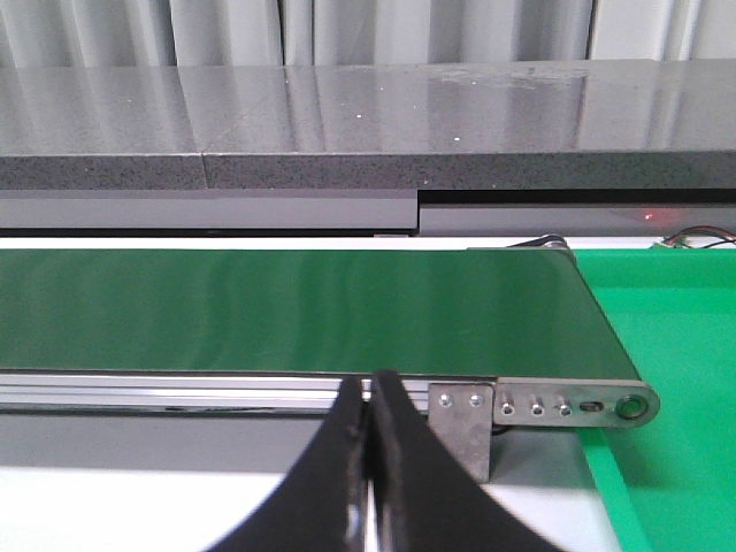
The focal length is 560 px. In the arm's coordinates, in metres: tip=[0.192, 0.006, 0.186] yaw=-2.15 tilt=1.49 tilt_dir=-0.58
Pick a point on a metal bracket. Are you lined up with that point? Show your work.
Metal bracket: pixel (460, 426)
Going straight down, the gripper lands: below the image
Offset right in the image ~ 0.046 m
Offset up in the image ~ 0.145 m
Image right, in the arm's axes = (cos(yaw), sin(yaw)) = (cos(-2.15), sin(-2.15)) = (-0.547, -0.837)
Image up, in the arm's axes = (-sin(yaw), cos(yaw)) = (0.837, -0.547)
Move = offset right * image right + offset up * image up = 0.046 * (-0.547, -0.837) + 0.145 * (0.837, -0.547) = (0.096, -0.118) m
Target = tip + move = (0.192, 0.006) + (0.096, -0.118) = (0.288, -0.112) m
Distance to move = sqrt(0.096**2 + (-0.118)**2) = 0.152 m
Lined up (within 0.02 m)? 0.152 >= 0.02, so no
